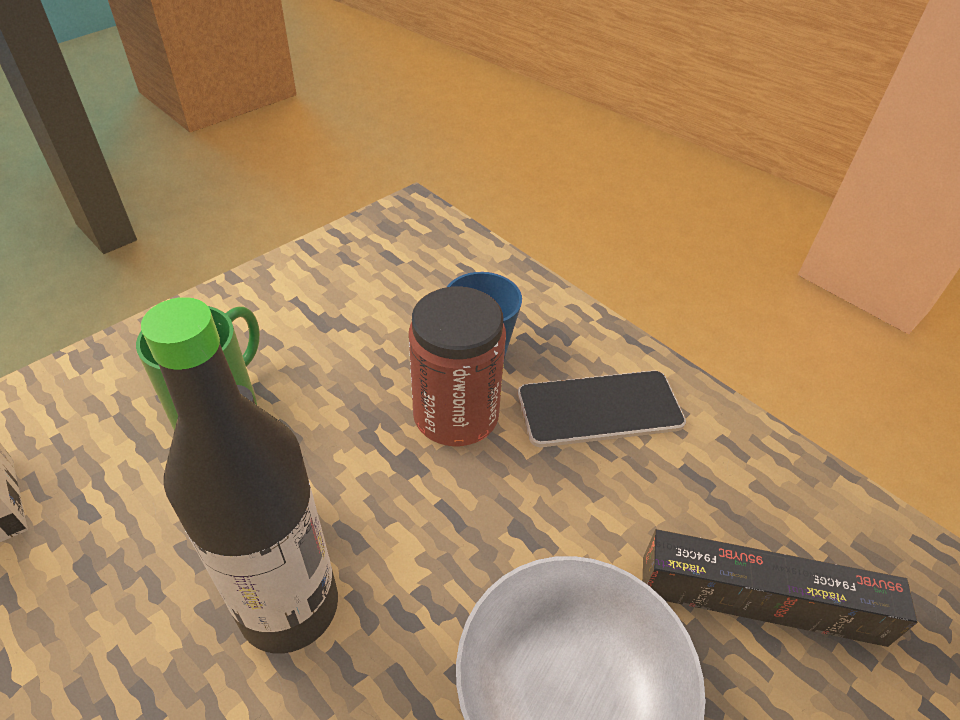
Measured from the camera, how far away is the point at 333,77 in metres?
3.052

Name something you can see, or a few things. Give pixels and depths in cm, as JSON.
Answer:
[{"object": "phone", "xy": [599, 408], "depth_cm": 66.5}, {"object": "box", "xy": [779, 588], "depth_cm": 50.5}]

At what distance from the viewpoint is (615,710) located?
0.484 meters

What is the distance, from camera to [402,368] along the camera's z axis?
702 millimetres

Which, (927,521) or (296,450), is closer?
(296,450)

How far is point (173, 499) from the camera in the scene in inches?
14.76

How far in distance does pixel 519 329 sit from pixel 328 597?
0.354m

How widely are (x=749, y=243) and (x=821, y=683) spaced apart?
2.039m

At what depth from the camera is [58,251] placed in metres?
2.176

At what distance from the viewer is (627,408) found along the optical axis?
0.666 metres

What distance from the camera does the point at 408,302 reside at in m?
0.770

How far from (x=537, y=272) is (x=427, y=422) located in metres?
0.275

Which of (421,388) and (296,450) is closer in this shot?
(296,450)

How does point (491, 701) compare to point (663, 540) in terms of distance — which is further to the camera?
point (663, 540)

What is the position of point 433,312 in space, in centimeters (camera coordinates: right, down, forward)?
(-3.8, -3.9, 56.8)

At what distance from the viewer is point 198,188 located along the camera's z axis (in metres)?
2.437

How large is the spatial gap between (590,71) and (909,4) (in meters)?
1.173

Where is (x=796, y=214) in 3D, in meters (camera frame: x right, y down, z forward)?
(1.122, -0.516, 2.456)
